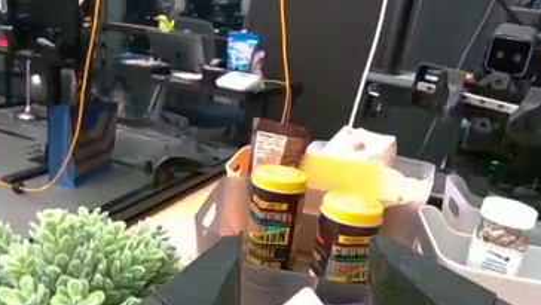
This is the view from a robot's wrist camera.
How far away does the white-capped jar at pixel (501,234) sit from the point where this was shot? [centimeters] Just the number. 43.1
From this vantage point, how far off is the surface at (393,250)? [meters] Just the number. 0.095
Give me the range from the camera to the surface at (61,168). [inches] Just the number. 111.4
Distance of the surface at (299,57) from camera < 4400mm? yes
